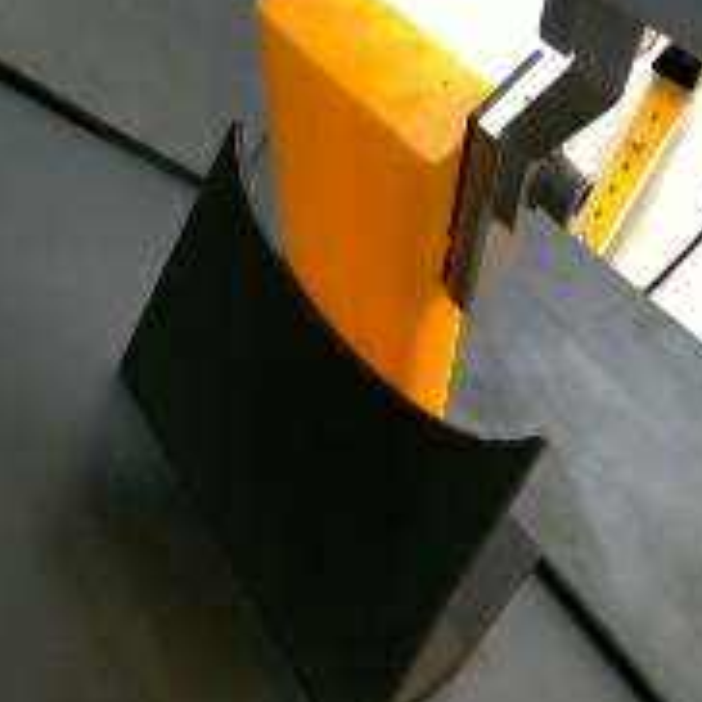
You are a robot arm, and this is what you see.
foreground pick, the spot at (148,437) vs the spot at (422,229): the spot at (422,229)
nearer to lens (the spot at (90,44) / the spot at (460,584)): the spot at (460,584)
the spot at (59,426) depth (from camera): 163 mm
